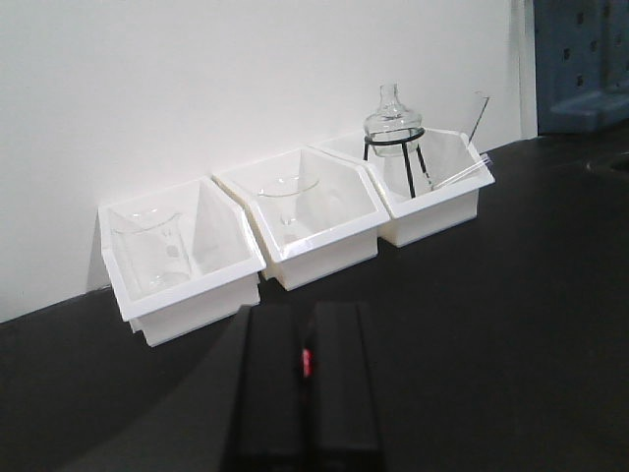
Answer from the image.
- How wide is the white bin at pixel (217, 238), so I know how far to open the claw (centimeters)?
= 14.9
